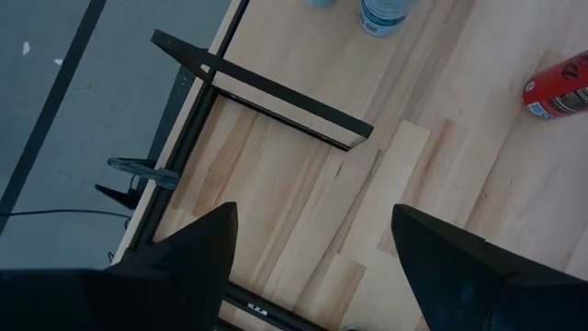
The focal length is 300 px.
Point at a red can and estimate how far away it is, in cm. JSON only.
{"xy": [556, 88], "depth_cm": 33.7}
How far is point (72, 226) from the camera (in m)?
1.33
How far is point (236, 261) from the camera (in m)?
0.42
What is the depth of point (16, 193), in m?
1.35
